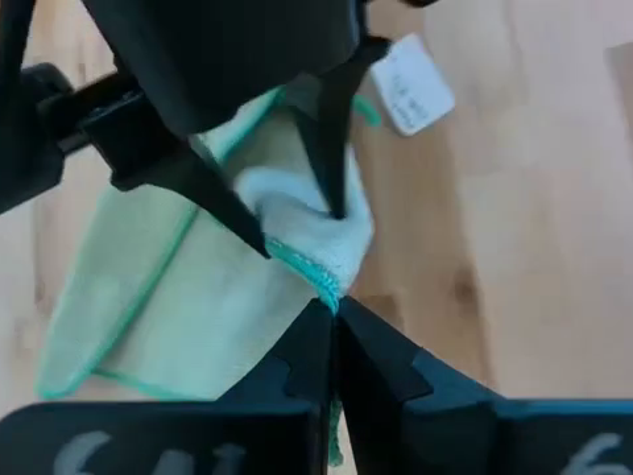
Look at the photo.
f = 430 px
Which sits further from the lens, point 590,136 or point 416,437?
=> point 590,136
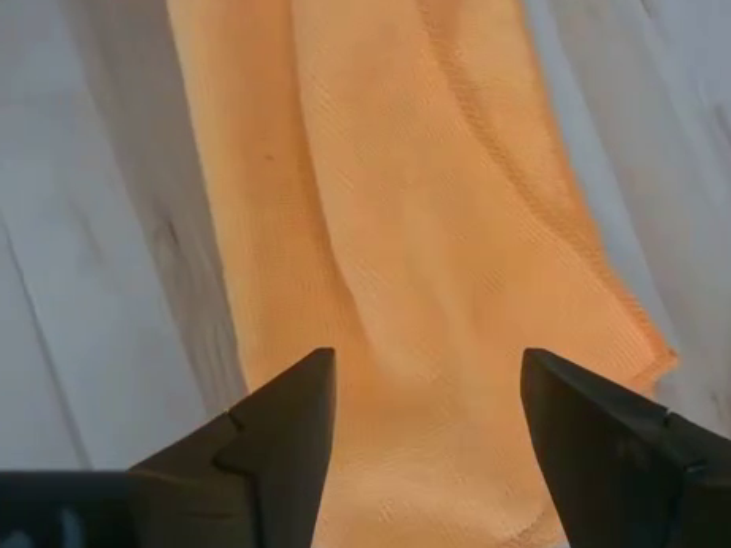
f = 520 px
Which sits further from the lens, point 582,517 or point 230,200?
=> point 230,200
